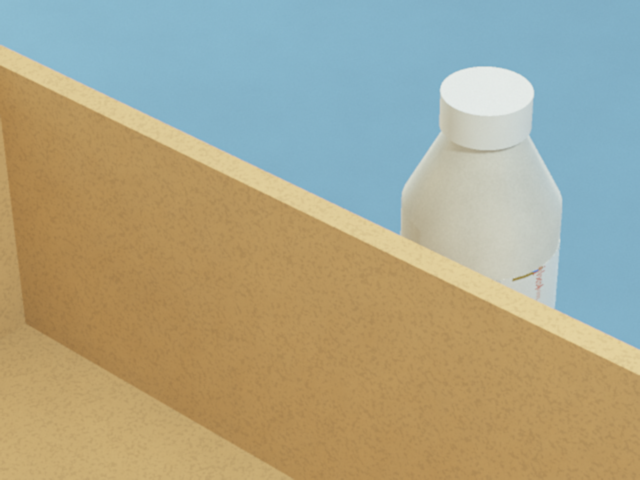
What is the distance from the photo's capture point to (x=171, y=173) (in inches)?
26.08

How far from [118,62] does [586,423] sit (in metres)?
0.41

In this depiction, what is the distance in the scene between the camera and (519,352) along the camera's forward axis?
589mm

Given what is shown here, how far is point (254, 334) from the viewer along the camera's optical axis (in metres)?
0.67

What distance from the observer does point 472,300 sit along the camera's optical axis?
1.943 feet

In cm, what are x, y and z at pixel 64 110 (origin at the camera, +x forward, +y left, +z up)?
(68.7, 8.8, 4.5)

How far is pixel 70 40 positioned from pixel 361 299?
0.37 metres

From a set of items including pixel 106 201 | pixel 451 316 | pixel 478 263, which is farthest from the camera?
pixel 106 201

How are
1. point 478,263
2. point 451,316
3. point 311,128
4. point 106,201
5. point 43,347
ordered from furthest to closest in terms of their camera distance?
point 311,128 → point 43,347 → point 106,201 → point 478,263 → point 451,316

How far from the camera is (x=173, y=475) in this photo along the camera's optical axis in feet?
2.30

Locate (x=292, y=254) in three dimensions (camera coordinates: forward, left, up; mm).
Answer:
(640, 9, -5)

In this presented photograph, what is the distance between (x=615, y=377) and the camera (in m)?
0.57

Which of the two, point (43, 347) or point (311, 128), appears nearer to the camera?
point (43, 347)

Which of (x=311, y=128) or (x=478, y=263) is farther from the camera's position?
(x=311, y=128)

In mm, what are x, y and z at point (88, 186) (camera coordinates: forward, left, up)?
(698, 81, 19)

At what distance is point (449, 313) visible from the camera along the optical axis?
0.60 metres

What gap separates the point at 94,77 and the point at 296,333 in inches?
11.89

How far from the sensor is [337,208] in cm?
62.7

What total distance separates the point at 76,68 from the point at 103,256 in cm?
23.6

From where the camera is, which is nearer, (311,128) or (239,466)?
(239,466)

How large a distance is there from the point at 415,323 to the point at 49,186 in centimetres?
16.7

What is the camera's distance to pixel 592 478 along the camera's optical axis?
594mm

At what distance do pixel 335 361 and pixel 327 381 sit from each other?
0.01 meters
